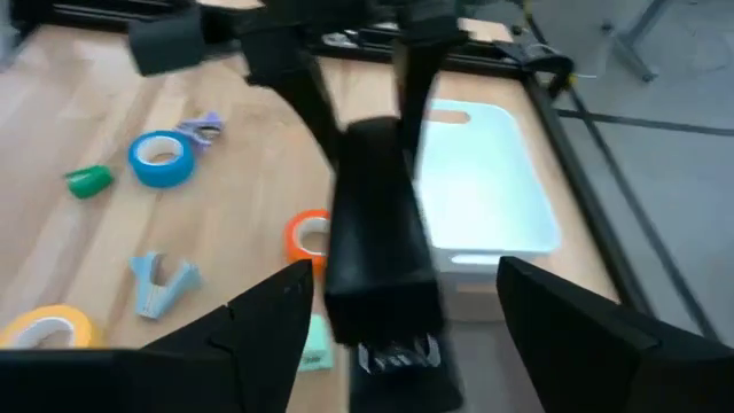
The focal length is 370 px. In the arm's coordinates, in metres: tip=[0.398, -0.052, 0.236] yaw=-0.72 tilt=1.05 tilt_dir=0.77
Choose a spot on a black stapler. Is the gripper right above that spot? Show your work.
Black stapler: pixel (373, 230)
Where the gripper would land: (404, 271)
Error right in the picture ≈ -0.011 m
Error up in the picture ≈ 0.009 m
Picture right, in the arm's axes = (cos(yaw), sin(yaw)) = (cos(-0.72), sin(-0.72)) = (0.752, -0.659)
Picture up, in the arm's axes = (-sin(yaw), cos(yaw)) = (0.659, 0.752)
Move = error right × picture right + error up × picture up = -0.011 × (0.752, -0.659) + 0.009 × (0.659, 0.752) = (-0.002, 0.014) m
Target = tip + move = (0.398, -0.052) + (-0.002, 0.014) = (0.396, -0.038) m
Distance to move = √((-0.002)² + 0.014²) = 0.014 m
Lined up (within 0.02 m)? 0.014 < 0.02, so yes
